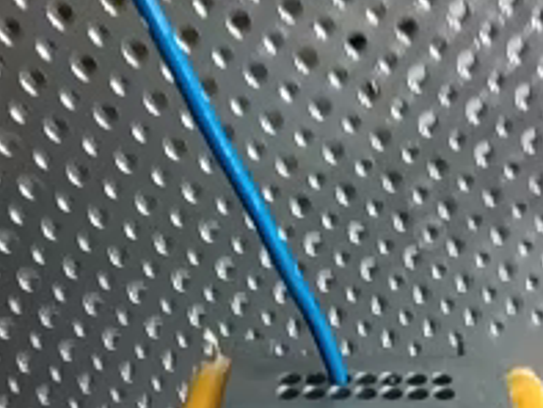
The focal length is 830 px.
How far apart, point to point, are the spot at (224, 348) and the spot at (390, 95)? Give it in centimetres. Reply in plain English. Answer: The straight-line distance between the spot at (224, 348) and the spot at (390, 95) is 14 cm.
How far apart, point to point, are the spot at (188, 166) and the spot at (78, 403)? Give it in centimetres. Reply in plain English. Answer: The straight-line distance between the spot at (188, 166) and the spot at (78, 403) is 14 cm.
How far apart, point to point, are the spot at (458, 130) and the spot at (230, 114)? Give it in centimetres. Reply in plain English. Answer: The straight-line distance between the spot at (458, 130) and the spot at (230, 114) is 9 cm.
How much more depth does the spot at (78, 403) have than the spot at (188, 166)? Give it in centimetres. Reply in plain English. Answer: The range offset of the spot at (78, 403) beyond the spot at (188, 166) is 6 cm.
